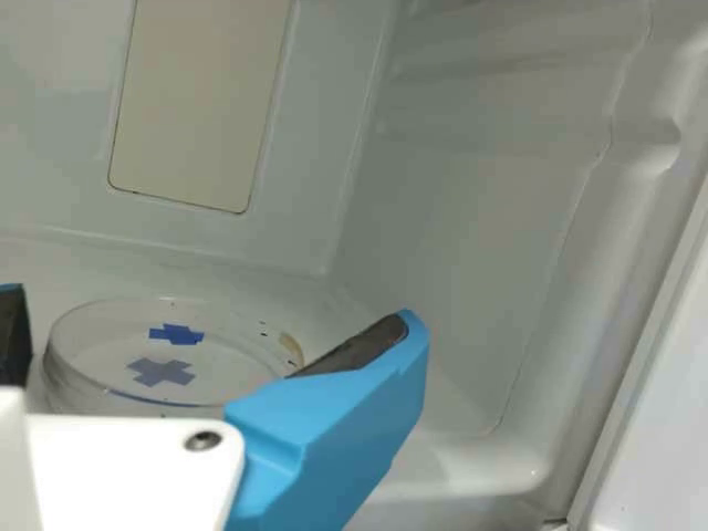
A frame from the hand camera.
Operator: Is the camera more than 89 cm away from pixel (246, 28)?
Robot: nope
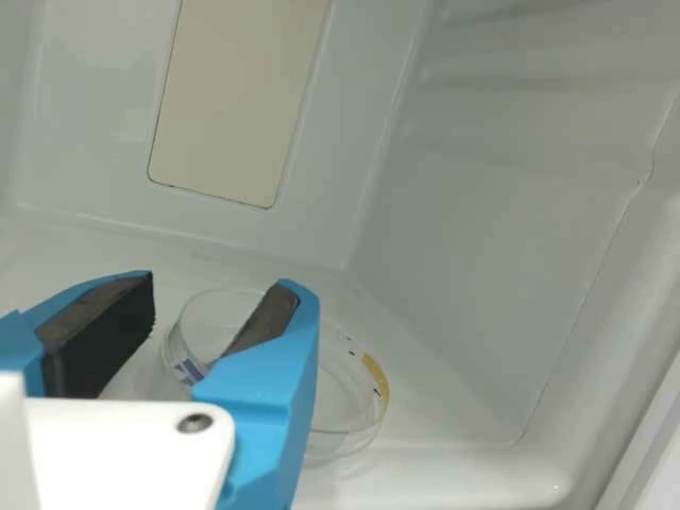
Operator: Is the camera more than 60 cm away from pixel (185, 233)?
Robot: nope
